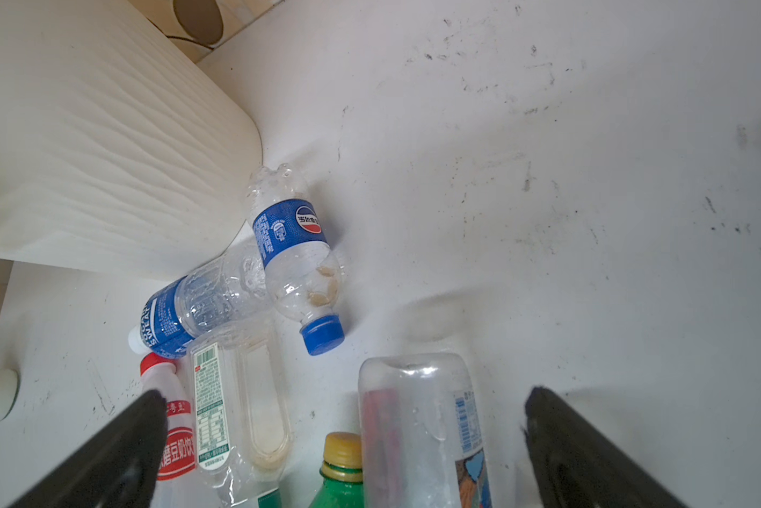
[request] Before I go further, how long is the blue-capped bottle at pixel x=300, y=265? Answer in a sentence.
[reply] Based on the photo, the length of the blue-capped bottle at pixel x=300, y=265 is estimated at 0.158m.
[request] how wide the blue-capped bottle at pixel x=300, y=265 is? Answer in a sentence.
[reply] The estimated width of the blue-capped bottle at pixel x=300, y=265 is 0.054m.
